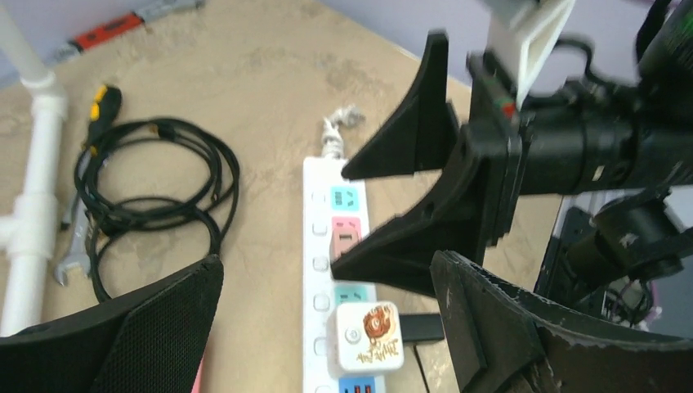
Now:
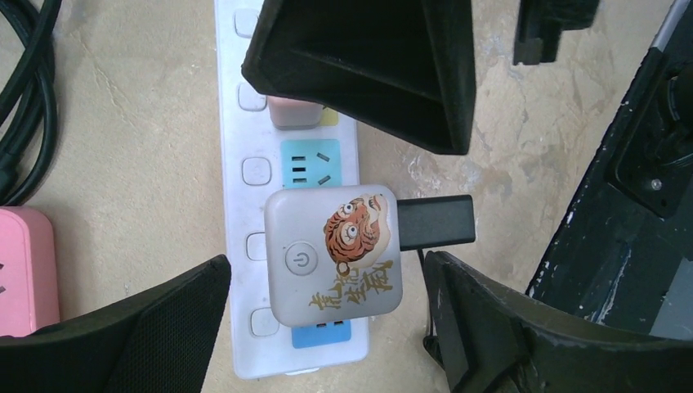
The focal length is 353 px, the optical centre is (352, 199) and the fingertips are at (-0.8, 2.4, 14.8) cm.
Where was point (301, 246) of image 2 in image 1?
[352, 327]
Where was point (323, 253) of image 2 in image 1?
[363, 332]
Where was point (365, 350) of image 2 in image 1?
out of view
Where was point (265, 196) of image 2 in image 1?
[326, 316]
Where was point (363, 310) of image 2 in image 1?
[384, 365]
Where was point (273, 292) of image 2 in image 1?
[338, 353]
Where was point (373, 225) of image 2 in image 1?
[386, 320]
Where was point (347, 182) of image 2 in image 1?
[371, 300]
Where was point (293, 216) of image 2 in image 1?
[348, 314]
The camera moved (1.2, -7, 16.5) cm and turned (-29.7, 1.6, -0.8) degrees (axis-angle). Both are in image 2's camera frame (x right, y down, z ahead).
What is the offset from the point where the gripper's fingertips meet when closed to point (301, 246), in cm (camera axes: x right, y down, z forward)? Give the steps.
Same point in image 1: (352, 327)
Lens distortion: small
Without the rotation = (352, 327) rotated by (29.7, -1.6, 0.8) degrees = (342, 138)
Shift in y = 138 - 246 = -108 px
Pixels from centre = 138 - 199 = -61 px
Depth = (focal length × move down - pixels from centre × move ahead) / shift = (353 × (-7) - (-61) × 16.5) / (-108) = (-2471 - (-1006.5)) / (-108) = -1464.5 / (-108) = 13.6 cm
Right of the camera = (x - centre x) × depth / focal length = (301 - 352) × 13.6 / 353 = -2.0 cm
Down from the camera = (y - centre y) × depth / focal length = (246 - 199) × 13.6 / 353 = 1.8 cm
Offset = (right, down, depth) - fingertips = (-2.0, 1.8, 13.6) - (-0.8, 2.4, 14.8) = (-1.2, -0.6, -1.2) cm
Is that point where the fingertips would close? maybe
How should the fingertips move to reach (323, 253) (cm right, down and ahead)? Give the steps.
Same point in image 1: (363, 332)
Lens distortion: small
Without the rotation = (363, 332) rotated by (29.7, -1.6, 0.8) degrees = (352, 143)
Shift in y = 143 - 253 = -110 px
Pixels from centre = 143 - 199 = -56 px
Depth = (focal length × move down - pixels from centre × move ahead) / shift = (353 × (-7) - (-56) × 16.5) / (-110) = (-2471 - (-924)) / (-110) = -1547 / (-110) = 14.1 cm
Right of the camera = (x - centre x) × depth / focal length = (323 - 352) × 14.1 / 353 = -1.2 cm
Down from the camera = (y - centre y) × depth / focal length = (253 - 199) × 14.1 / 353 = 2.2 cm
Offset = (right, down, depth) - fingertips = (-1.2, 2.2, 14.1) - (-0.8, 2.4, 14.8) = (-0.4, -0.2, -0.7) cm
Is that point where the fingertips would close? yes
